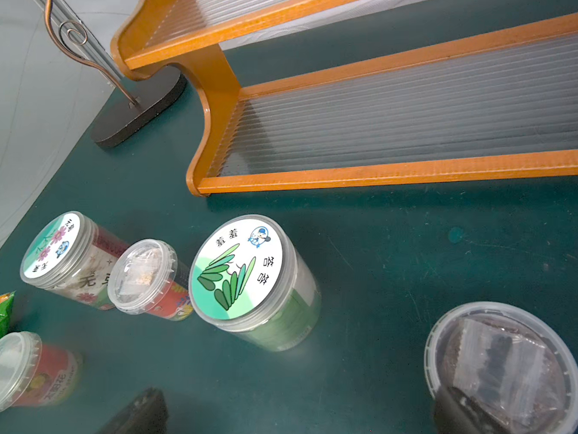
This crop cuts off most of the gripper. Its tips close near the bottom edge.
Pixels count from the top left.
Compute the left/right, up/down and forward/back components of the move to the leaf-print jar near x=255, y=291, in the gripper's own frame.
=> left by 2.9 cm, then down by 3.1 cm, then forward by 10.4 cm
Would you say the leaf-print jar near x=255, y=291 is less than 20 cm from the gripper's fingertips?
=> yes
